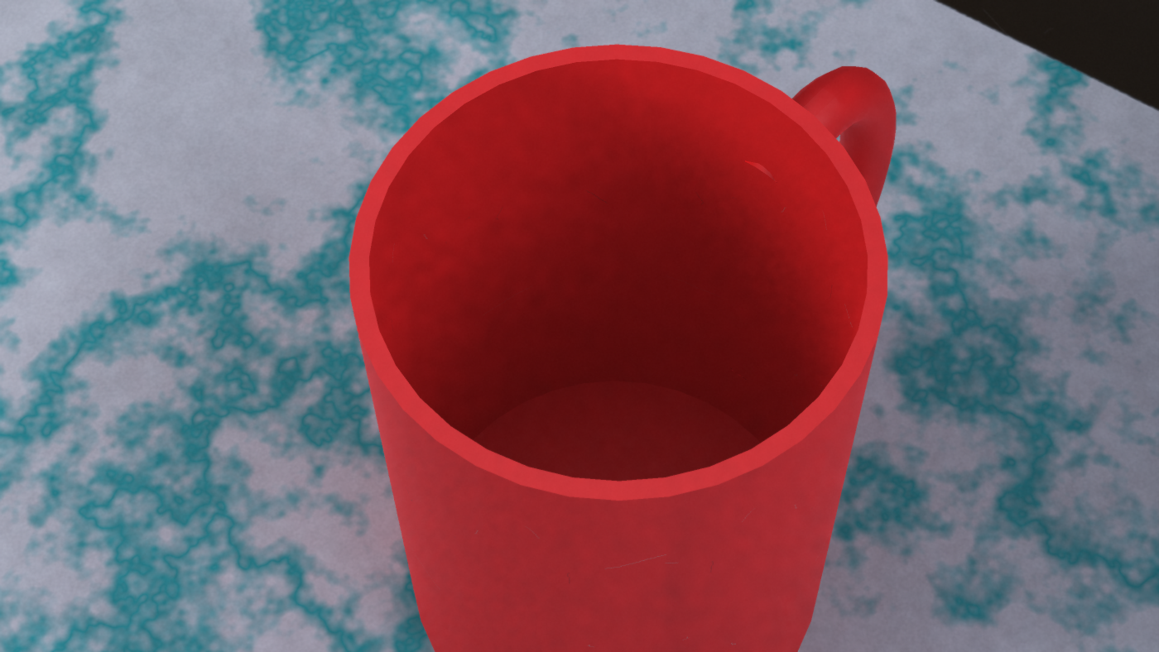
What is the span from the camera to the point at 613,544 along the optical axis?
0.285 m

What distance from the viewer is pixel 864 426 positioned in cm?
40.1

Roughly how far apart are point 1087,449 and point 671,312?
92mm

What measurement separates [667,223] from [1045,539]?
0.104m

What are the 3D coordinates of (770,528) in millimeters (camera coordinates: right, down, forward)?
(29, 31, 298)

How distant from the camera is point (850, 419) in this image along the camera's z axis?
0.294 metres

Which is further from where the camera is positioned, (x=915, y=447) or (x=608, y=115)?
(x=915, y=447)

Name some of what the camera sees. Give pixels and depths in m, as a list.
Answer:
- mug [623, 347]: 0.390 m

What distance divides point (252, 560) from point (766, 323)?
4.45 inches

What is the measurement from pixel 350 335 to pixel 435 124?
11.6 centimetres

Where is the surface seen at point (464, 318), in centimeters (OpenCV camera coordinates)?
(-2.1, -0.1, 35.7)

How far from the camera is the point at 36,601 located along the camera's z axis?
38.4cm

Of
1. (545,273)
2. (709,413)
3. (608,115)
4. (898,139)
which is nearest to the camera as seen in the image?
(608,115)

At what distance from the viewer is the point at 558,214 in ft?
1.139

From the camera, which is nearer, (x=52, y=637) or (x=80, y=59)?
(x=52, y=637)

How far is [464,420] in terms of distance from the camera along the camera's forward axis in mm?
386

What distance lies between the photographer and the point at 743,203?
1.096ft

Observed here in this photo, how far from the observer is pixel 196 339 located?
16.27 inches
